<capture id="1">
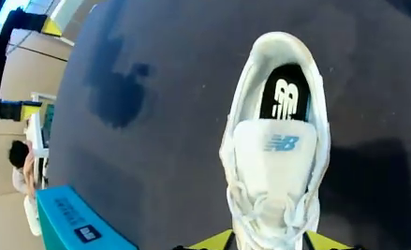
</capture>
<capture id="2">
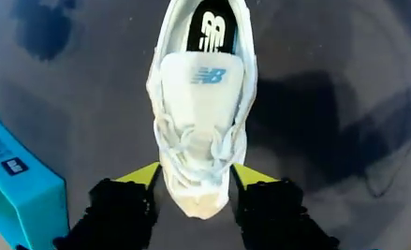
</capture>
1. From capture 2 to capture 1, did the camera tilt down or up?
Up.
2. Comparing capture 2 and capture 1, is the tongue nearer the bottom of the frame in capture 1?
Yes.
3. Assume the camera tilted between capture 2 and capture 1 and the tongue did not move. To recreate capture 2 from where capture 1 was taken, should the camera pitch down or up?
Down.
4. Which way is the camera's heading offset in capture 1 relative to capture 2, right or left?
Left.
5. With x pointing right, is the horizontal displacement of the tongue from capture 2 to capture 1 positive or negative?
Positive.
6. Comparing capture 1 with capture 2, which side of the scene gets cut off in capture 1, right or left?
Right.
